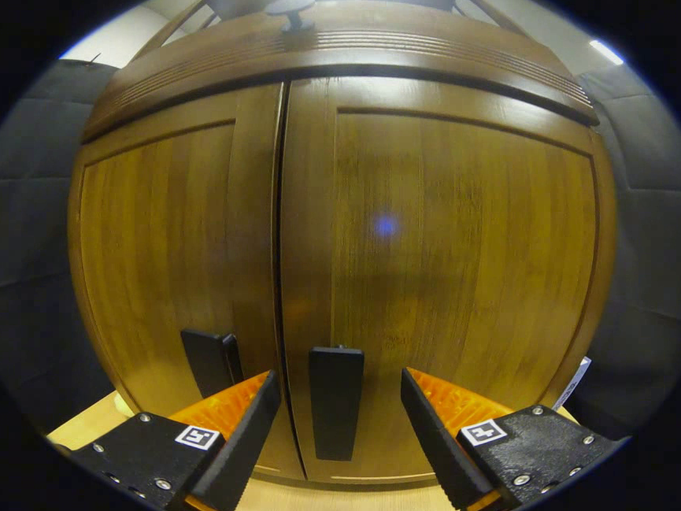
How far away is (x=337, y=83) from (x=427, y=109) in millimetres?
60

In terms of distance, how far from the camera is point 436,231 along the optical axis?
14.2 centimetres

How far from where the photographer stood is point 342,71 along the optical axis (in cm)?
12.5

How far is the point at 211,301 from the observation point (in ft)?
0.533

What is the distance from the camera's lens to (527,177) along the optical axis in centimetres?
12.7

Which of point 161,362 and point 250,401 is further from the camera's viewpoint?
point 161,362

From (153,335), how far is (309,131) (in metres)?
0.230

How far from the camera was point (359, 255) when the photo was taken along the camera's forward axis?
14.9 centimetres

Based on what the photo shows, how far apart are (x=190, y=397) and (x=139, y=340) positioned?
0.083 metres

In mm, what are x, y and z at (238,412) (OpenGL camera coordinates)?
(-47, -83, -89)

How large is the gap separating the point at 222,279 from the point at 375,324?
4.28 inches

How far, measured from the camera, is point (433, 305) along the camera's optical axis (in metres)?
0.151

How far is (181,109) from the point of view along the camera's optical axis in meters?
0.135

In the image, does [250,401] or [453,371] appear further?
[453,371]

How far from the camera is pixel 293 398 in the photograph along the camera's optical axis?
0.576 feet

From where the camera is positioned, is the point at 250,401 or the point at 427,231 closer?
the point at 250,401

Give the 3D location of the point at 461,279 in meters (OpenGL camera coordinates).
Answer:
(0.077, -0.017, -0.146)

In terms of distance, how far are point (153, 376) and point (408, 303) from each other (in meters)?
0.274

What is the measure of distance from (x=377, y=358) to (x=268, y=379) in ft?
0.251

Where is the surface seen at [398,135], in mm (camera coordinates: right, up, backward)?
(35, 81, -132)

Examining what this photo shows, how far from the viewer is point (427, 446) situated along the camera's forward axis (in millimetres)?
75
